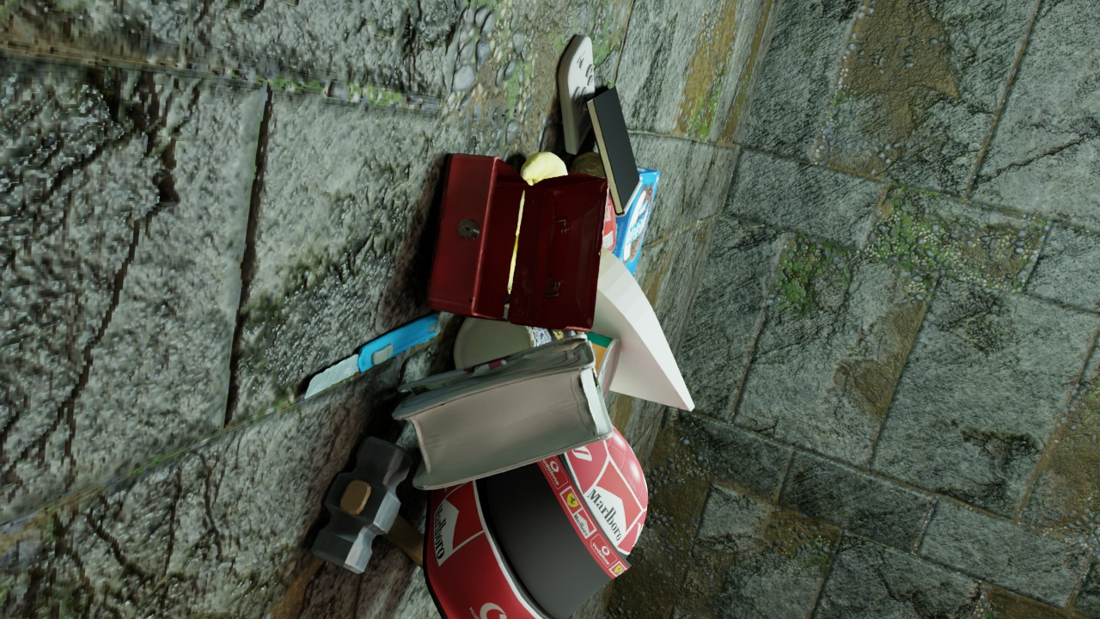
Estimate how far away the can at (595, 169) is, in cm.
113.6
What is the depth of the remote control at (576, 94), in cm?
100.6
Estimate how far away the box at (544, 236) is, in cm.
78.6
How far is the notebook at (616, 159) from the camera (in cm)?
106.7
